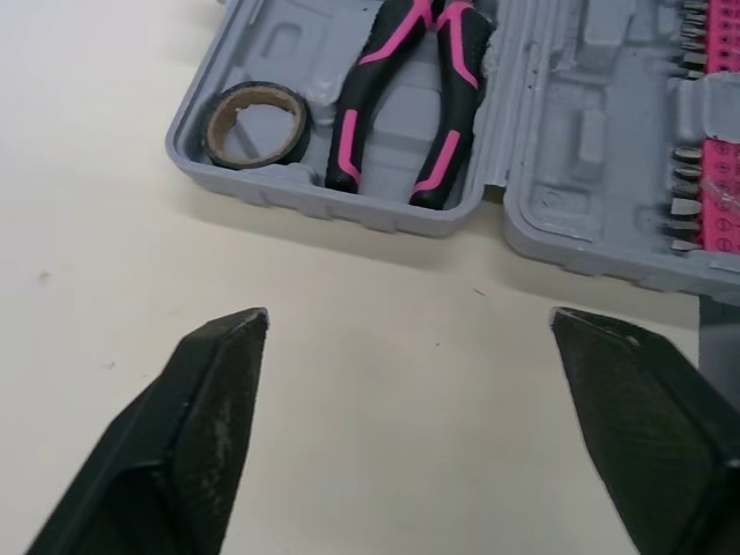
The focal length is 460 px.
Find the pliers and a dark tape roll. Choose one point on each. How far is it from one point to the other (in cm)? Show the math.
Pliers: at (401, 23), depth ≈ 18.6 cm
Dark tape roll: at (250, 93), depth ≈ 18.4 cm
Offset in the image plane ≈ 6.8 cm
Depth offset = 18.6 − 18.4 = 0.2 cm
Distance = √(offset in the image plane² + depth offset²) = √(6.8² + 0.2²) = 6.8 cm
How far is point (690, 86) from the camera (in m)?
0.170
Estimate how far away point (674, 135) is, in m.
0.168
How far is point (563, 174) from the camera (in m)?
0.165
